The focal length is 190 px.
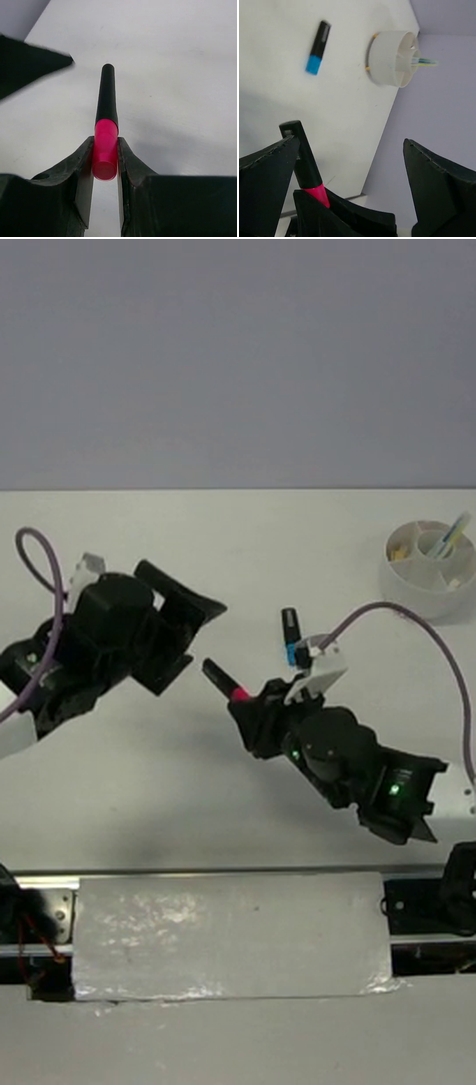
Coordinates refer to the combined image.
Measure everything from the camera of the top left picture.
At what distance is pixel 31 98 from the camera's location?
48.2 centimetres

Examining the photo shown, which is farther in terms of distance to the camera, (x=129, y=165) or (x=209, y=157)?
(x=209, y=157)

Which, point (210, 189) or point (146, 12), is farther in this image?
point (146, 12)

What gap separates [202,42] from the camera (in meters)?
0.344

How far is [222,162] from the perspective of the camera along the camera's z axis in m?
0.260

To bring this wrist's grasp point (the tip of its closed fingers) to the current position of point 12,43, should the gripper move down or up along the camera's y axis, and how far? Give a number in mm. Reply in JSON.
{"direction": "up", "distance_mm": 79}

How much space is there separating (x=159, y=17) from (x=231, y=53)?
177 millimetres

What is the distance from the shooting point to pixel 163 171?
11.28 inches

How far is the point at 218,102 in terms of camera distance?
29.3cm

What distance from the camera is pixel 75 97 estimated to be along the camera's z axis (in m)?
0.420

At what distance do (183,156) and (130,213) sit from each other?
272 mm

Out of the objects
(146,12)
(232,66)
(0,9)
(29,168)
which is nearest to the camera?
(232,66)

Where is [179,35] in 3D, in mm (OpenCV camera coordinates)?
(118, -159, 371)

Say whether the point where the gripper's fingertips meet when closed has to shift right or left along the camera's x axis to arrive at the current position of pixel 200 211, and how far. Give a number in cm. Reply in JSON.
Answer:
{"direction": "right", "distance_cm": 2.3}

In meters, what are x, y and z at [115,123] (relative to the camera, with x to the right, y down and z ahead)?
(-0.003, 0.004, 0.146)

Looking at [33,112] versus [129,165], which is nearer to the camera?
[129,165]

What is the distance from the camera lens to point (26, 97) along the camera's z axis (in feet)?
1.623

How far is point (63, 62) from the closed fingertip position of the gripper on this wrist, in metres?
0.077

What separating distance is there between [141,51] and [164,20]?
84mm

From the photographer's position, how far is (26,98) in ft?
1.613

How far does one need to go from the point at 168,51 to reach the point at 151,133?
6.44 inches

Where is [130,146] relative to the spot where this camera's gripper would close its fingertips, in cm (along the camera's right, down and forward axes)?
(2.9, 2.9, 17.4)

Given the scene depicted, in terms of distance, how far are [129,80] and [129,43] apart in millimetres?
97

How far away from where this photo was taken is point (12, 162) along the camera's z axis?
0.422 meters

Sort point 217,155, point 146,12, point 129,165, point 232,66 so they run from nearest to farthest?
point 129,165 < point 217,155 < point 232,66 < point 146,12

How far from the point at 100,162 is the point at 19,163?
37.3cm

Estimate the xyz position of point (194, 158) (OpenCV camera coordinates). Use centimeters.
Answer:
(10.7, 5.6, 27.6)
